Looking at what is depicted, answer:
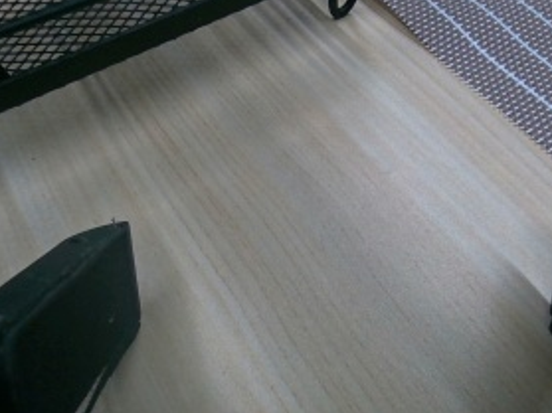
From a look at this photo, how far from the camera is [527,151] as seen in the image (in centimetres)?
13.5

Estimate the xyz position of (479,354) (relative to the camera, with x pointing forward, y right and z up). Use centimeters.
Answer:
(10.8, 5.3, -3.9)

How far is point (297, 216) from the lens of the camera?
0.13 meters

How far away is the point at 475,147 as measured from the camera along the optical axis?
0.449 ft

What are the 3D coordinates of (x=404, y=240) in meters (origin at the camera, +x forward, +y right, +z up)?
(0.124, 0.038, -0.010)

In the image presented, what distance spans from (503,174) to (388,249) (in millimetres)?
46

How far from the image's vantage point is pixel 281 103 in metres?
0.15

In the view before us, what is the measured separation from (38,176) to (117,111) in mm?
33

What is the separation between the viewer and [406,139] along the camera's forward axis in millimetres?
139

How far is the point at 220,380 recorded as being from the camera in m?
0.11

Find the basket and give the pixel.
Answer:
(34, 32)

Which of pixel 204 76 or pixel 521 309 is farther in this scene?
pixel 204 76

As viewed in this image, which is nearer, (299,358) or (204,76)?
(299,358)

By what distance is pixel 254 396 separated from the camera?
0.11 metres

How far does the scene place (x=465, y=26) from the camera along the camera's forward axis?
0.16m

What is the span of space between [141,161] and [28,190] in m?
0.04

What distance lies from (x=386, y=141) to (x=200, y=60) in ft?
0.24
